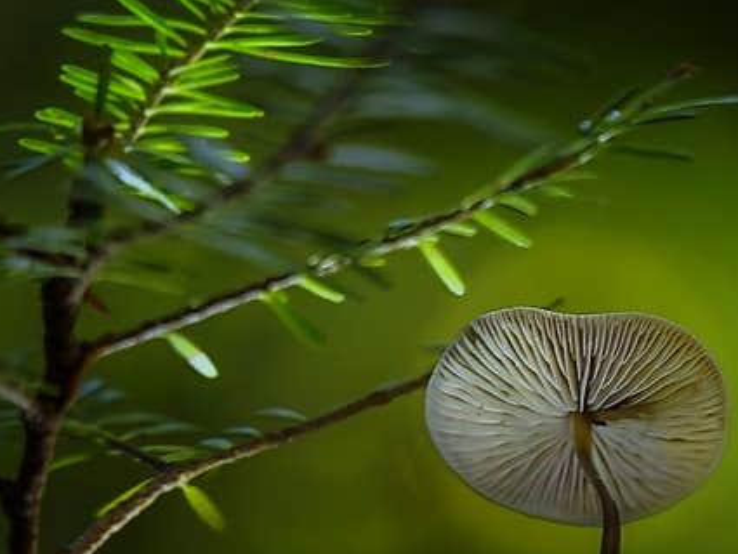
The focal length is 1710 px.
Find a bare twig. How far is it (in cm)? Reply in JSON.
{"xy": [200, 468], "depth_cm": 14.9}
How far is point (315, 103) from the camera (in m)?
0.12
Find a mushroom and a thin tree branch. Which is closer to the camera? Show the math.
Mushroom: at (587, 457), depth ≈ 18.0 cm
Thin tree branch: at (348, 259), depth ≈ 14.0 cm
Comparison: 14.0 < 18.0
Answer: thin tree branch
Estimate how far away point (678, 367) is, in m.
0.17
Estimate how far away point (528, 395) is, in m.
0.18
